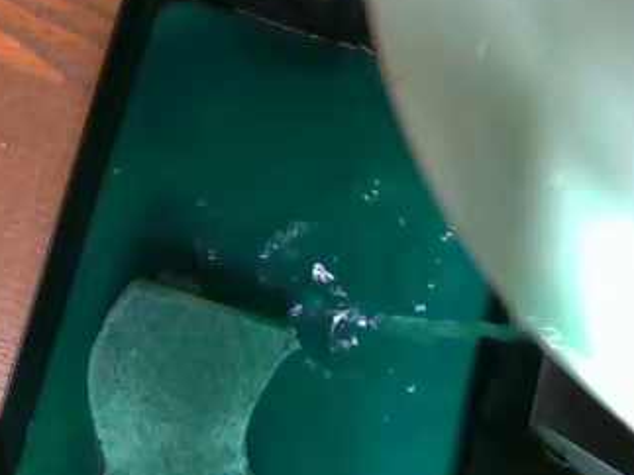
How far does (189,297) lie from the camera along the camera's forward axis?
231mm

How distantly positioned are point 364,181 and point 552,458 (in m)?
0.20

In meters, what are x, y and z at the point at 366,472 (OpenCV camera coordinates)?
(0.020, 0.097, 0.268)

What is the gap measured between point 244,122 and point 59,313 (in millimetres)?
106

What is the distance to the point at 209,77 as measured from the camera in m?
0.26

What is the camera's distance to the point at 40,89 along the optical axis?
24.4 cm

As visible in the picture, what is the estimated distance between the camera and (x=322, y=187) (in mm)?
271

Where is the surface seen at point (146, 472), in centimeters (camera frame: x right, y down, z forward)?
(-6.2, 8.5, 22.7)

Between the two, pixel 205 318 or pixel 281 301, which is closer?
pixel 205 318

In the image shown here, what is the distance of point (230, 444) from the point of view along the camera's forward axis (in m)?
0.23

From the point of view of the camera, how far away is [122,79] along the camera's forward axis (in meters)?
0.25

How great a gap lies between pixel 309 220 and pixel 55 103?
0.11m

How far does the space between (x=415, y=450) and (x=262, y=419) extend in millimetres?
67

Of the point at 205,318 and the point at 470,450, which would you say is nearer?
the point at 205,318

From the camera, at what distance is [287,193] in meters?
0.27

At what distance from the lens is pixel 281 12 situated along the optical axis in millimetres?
267

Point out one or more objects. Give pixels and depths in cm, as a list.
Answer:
- green sponge [187,426]: 22.9 cm
- dark green tray [77,250]: 24.0 cm
